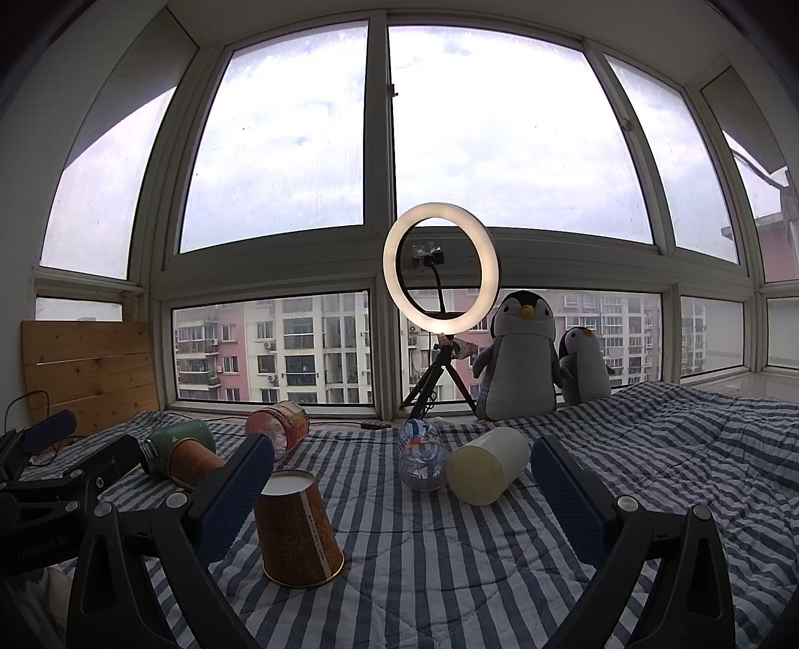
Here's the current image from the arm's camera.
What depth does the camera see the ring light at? 479 millimeters.
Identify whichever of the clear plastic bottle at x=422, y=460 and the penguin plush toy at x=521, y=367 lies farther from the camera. The penguin plush toy.
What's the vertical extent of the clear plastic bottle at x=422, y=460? 62 millimeters.
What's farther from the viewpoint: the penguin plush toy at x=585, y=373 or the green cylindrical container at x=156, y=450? The penguin plush toy.
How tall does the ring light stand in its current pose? 405 millimeters.
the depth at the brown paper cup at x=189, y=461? 286 millimeters.
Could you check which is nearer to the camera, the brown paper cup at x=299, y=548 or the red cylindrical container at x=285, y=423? The brown paper cup.
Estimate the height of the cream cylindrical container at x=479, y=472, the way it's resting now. 68 millimeters.
